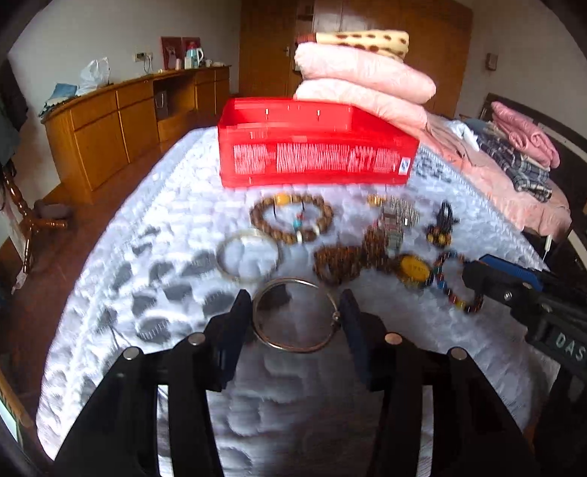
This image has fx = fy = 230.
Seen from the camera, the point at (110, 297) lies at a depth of 13 cm.
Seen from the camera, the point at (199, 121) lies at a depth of 202 cm.
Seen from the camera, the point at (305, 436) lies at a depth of 8 cm.
